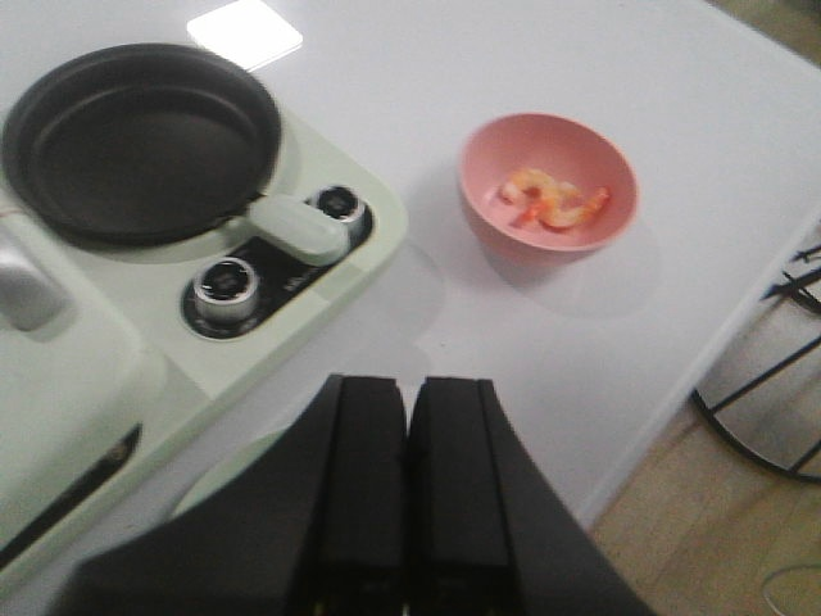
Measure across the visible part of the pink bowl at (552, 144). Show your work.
Actual size ≈ 13.3 cm
Edge pixels: (462, 154), (635, 211)
Size in the image = √((635 − 462)² + (211 − 154)²) = 182 px
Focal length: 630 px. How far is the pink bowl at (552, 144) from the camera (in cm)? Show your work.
Distance from the camera = focal length × actual size / size in the image = 630 × 13.3 / 182 = 46.0 cm
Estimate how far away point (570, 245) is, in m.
0.489
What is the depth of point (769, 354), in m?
1.476
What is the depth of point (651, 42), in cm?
67.8
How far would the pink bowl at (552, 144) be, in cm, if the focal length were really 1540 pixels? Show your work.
Distance from the camera = focal length × actual size / size in the image = 1540 × 13.3 / 182 = 112.5 cm
